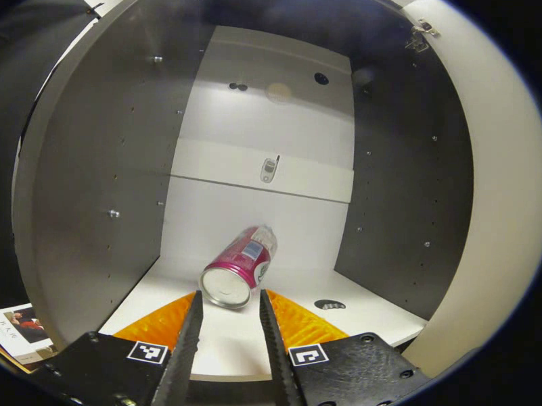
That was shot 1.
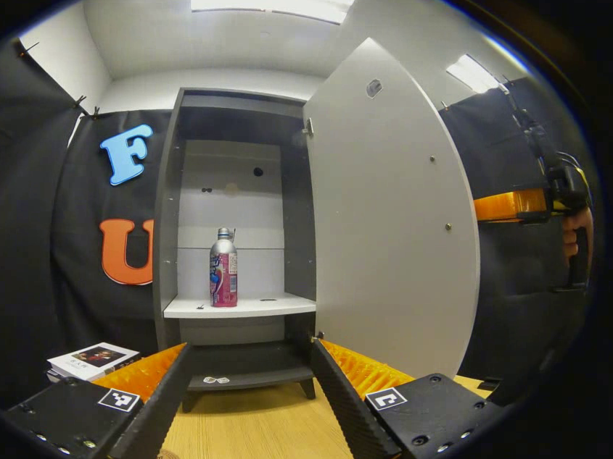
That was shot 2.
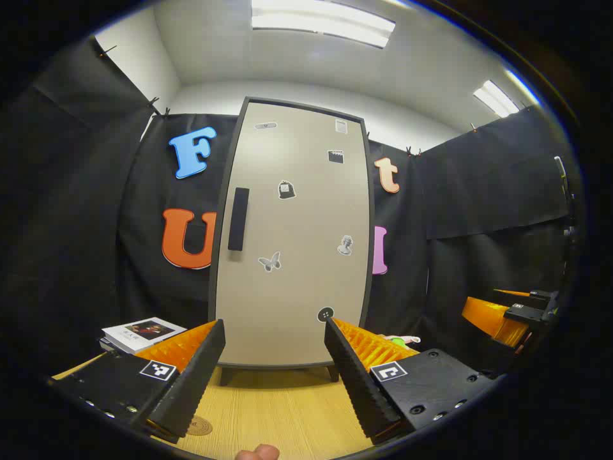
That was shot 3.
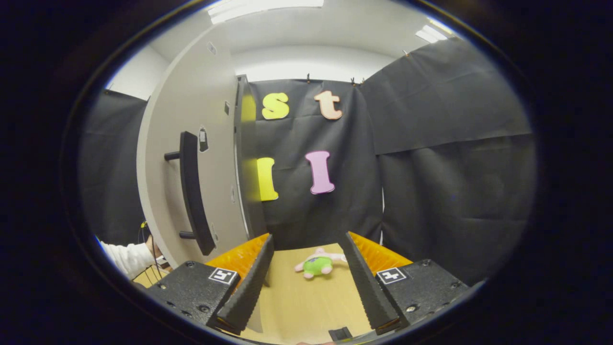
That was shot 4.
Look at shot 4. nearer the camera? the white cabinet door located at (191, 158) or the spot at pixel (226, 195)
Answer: the white cabinet door located at (191, 158)
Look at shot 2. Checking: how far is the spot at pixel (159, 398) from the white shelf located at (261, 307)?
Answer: About 42.2 cm, straight-line.
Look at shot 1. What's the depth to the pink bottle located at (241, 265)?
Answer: 21.0 cm.
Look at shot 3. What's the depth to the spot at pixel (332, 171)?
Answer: Roughly 49.6 cm.
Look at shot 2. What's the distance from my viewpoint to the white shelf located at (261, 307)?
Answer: Estimated at 46.7 cm.
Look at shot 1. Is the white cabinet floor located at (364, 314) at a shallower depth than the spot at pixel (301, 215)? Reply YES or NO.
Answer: YES
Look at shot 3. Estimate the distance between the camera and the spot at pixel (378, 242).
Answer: Close to 113.7 cm.
